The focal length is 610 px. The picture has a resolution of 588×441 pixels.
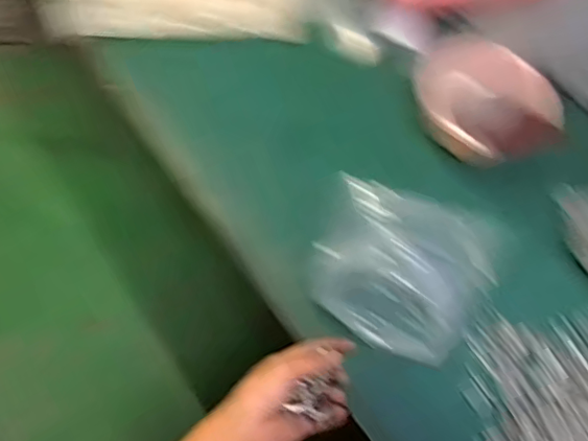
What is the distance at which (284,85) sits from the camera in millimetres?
910

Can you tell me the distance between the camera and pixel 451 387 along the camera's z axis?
0.703m

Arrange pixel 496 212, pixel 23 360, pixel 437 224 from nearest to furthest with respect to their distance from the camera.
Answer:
pixel 437 224 → pixel 496 212 → pixel 23 360

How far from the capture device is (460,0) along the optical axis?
93.9cm

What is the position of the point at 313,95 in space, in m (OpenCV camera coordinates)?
(0.030, -0.187, 0.907)

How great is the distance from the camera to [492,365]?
0.721m

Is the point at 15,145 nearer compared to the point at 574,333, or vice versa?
the point at 574,333

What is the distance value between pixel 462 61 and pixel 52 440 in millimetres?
1192

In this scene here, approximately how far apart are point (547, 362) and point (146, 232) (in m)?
0.988

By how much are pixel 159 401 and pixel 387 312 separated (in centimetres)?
85.4

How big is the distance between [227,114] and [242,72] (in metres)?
0.070

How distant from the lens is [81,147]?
1447mm

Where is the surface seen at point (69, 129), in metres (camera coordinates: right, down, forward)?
(-0.537, -0.218, 1.439)

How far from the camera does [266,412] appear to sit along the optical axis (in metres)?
0.494

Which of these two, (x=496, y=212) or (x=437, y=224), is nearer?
(x=437, y=224)

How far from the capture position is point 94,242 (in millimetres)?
1471

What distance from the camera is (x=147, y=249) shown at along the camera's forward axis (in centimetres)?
145.6

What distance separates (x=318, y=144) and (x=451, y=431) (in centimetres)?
45.0

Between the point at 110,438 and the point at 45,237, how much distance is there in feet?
1.638

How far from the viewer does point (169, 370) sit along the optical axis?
1.417 m

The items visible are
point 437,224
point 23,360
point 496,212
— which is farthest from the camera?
point 23,360

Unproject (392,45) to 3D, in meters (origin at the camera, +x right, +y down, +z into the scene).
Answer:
(0.141, -0.252, 0.876)
